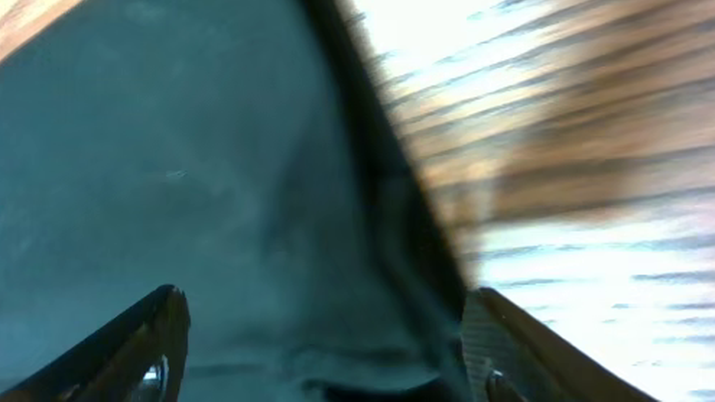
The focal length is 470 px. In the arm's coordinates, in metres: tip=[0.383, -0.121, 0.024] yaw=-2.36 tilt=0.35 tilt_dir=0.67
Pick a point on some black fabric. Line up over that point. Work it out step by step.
Black fabric: pixel (165, 154)
Spot straight below the gripper: (363, 233)
Error right in the picture ≈ -0.060 m
Error up in the picture ≈ 0.012 m
Picture right, in the arm's axes = (cos(yaw), sin(yaw)) = (cos(-2.36), sin(-2.36)) = (-0.710, -0.704)
Picture up, in the arm's axes = (-sin(yaw), cos(yaw)) = (0.704, -0.710)
Move = error right × picture right + error up × picture up = -0.060 × (-0.710, -0.704) + 0.012 × (0.704, -0.710) = (0.051, 0.034) m
Goal = tip + move = (0.383, -0.121) + (0.051, 0.034) = (0.434, -0.087) m
Distance to move = √(0.051² + 0.034²) = 0.061 m
Lined up already (within 0.02 m)? 0.061 ≥ 0.02, so no
